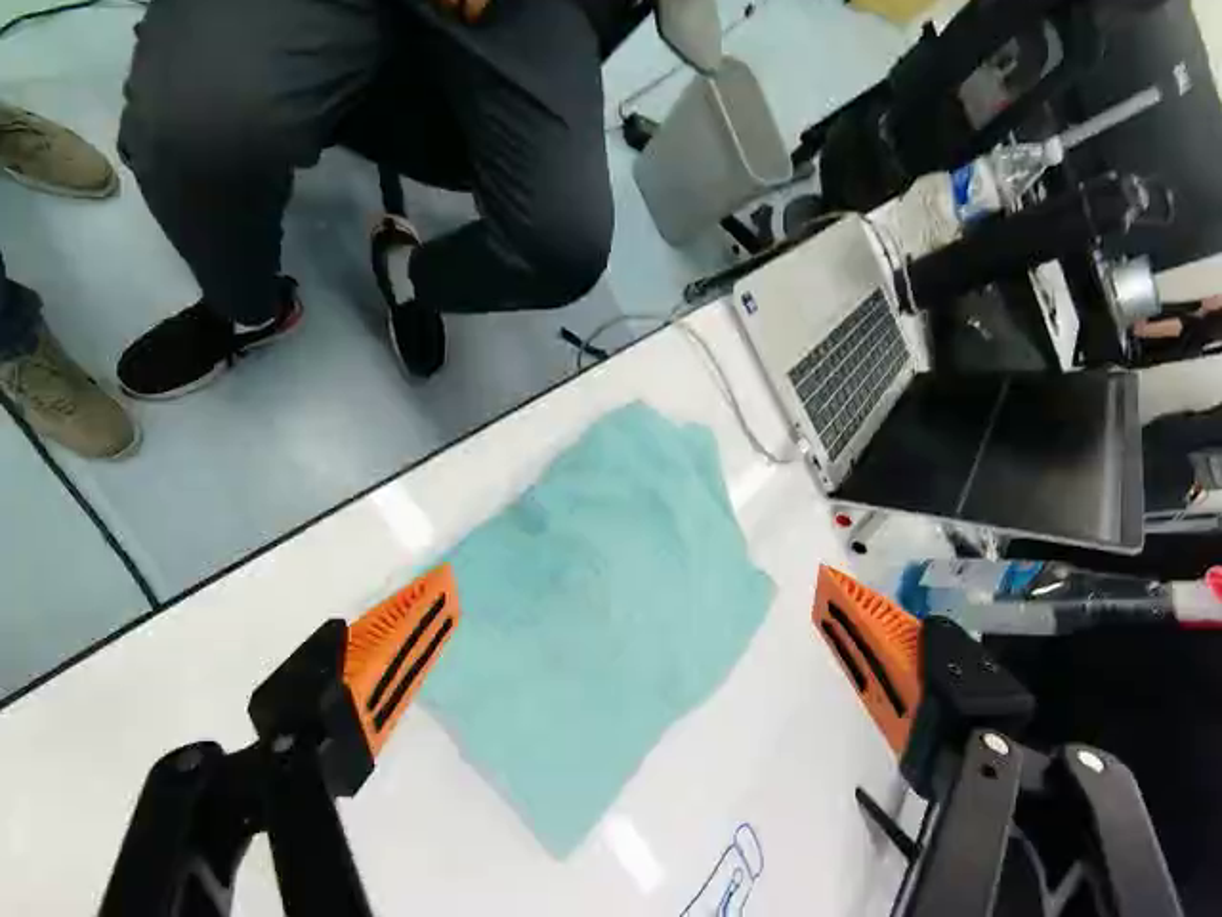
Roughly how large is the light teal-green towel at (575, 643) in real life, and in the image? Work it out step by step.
True span ≈ 22.7 cm
Edges: (460, 745), (729, 508)
Apparent span = √((729 - 460)² + (745 - 508)²) = 359 px
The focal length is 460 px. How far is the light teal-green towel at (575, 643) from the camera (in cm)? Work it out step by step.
Distance from the camera = focal length × true span / apparent span = 460 × 22.7 / 359 = 29.1 cm
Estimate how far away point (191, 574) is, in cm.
73.7
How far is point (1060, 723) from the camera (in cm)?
41.2
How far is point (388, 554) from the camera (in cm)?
22.3
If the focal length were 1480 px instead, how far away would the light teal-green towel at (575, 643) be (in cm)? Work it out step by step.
Distance from the camera = focal length × true span / apparent span = 1480 × 22.7 / 359 = 93.6 cm
